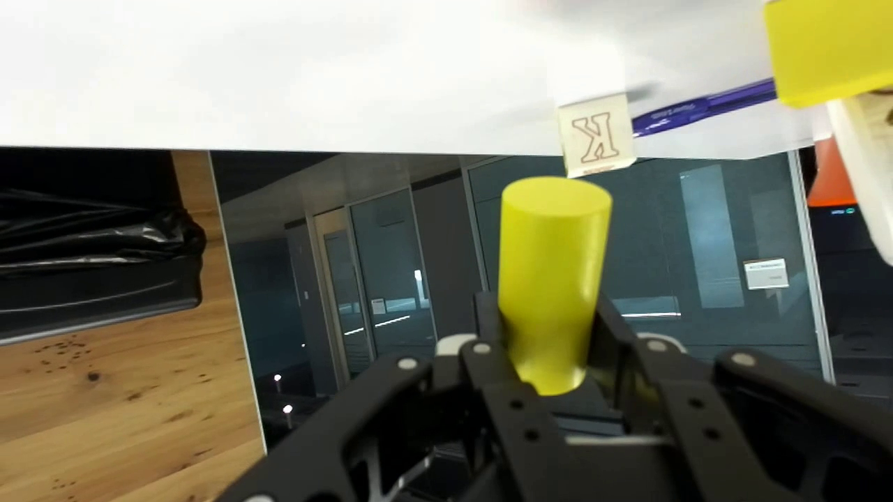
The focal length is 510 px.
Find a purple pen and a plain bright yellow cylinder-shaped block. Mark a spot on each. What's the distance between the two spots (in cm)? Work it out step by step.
Purple pen: at (698, 112), depth ~ 26.3 cm
Plain bright yellow cylinder-shaped block: at (554, 265), depth ~ 13.4 cm
Gap in the image plane ~ 12.5 cm
Depth gap = 26.3 - 13.4 = 12.9 cm
Straight-line distance = sqrt(gap in the image plane**2 + depth gap**2) = sqrt(12.5**2 + 12.9**2) = 18.0 cm
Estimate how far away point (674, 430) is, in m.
0.092
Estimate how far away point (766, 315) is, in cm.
314.5
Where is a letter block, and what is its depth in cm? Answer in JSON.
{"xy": [597, 135], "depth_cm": 22.6}
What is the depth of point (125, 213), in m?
1.067
